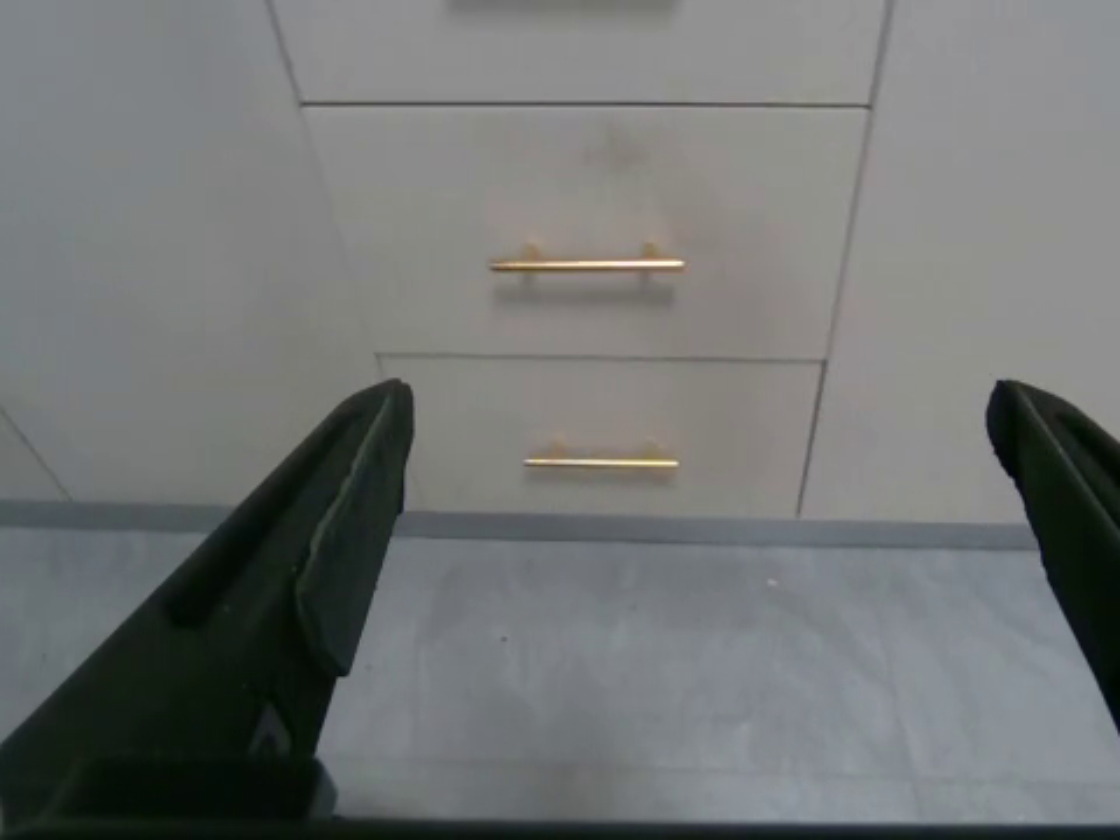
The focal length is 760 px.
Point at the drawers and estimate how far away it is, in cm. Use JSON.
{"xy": [586, 234], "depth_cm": 61.5}
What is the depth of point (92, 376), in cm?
74.5
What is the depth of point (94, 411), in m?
0.78
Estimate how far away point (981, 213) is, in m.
0.59
